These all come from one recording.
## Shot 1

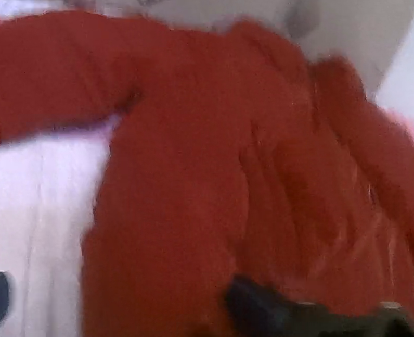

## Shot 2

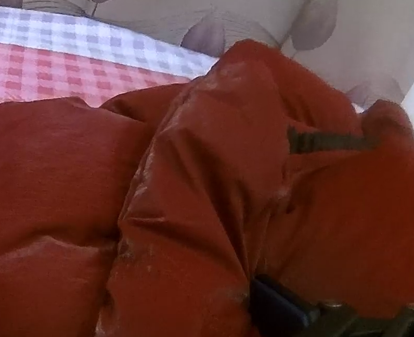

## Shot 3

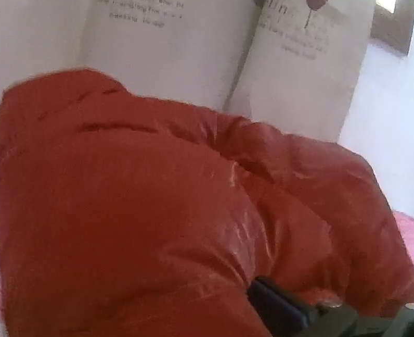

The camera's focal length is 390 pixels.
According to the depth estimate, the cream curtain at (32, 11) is 0.487 m from the camera.
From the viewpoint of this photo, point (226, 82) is 0.609 m away.
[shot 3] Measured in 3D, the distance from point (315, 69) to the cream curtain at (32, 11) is 0.459 m.
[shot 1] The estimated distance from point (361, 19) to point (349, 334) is 0.682 m.
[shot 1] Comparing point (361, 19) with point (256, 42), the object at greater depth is point (361, 19).
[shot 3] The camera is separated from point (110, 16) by 0.490 m.
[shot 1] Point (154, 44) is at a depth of 0.358 m.
